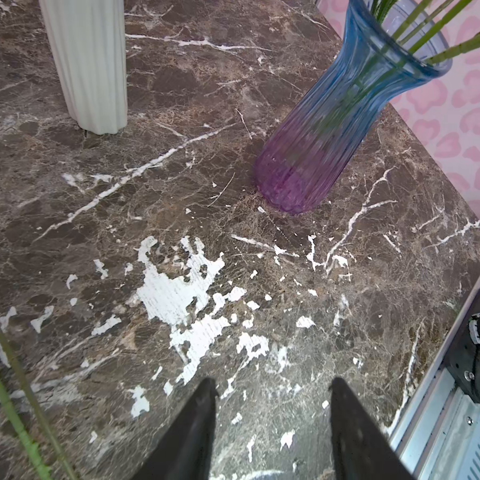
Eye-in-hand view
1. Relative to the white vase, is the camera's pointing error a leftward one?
No.
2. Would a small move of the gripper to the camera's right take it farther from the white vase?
Yes.
